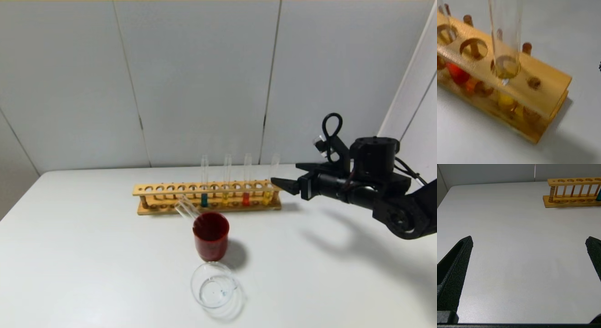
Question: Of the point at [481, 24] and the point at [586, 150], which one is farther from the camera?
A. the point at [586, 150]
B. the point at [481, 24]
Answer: B

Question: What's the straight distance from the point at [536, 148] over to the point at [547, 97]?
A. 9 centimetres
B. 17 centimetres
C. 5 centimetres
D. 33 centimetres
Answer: A

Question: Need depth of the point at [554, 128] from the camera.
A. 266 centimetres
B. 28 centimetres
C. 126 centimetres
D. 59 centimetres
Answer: B

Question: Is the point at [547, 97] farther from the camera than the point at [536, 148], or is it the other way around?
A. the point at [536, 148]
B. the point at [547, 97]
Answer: A

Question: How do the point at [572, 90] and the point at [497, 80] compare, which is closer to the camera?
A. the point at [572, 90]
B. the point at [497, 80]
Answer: B

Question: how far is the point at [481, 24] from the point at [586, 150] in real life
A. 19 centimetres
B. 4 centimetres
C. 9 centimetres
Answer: A

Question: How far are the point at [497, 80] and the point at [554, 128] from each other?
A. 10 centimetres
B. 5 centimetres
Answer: A

